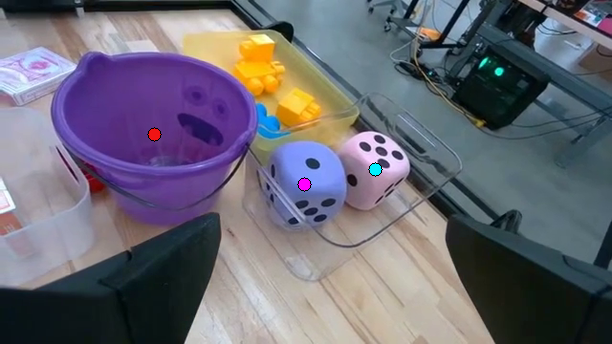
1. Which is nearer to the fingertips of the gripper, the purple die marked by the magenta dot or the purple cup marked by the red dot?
The purple die
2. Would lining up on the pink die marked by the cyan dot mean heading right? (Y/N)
Y
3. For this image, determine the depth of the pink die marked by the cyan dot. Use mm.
Around 387 mm
